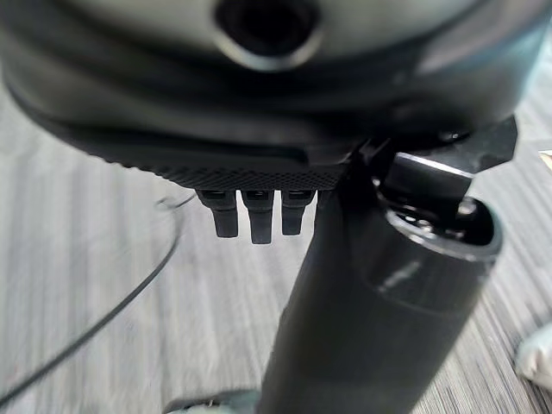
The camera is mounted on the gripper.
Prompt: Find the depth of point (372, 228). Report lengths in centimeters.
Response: ~6.2 cm

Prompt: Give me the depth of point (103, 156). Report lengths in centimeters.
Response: ~6.4 cm

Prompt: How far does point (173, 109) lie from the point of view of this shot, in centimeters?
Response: ~5.3 cm

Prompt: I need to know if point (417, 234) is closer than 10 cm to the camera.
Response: yes

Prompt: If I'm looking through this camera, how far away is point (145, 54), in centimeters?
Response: ~4.6 cm

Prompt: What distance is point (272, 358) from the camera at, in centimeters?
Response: ~11.7 cm

